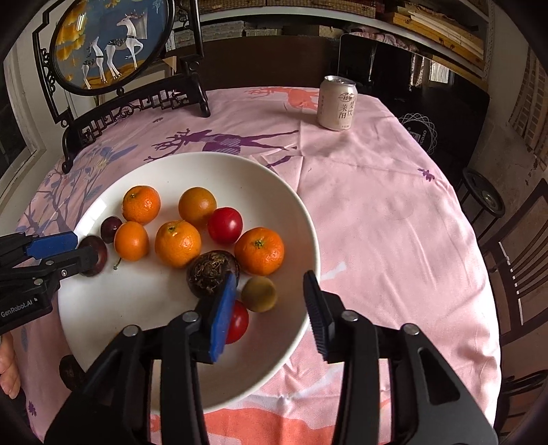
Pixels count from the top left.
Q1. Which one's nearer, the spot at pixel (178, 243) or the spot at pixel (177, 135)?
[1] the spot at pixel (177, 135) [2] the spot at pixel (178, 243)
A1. [2]

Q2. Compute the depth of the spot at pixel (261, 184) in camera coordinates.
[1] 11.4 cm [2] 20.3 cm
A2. [2]

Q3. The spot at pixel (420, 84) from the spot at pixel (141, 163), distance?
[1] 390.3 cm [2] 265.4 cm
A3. [2]

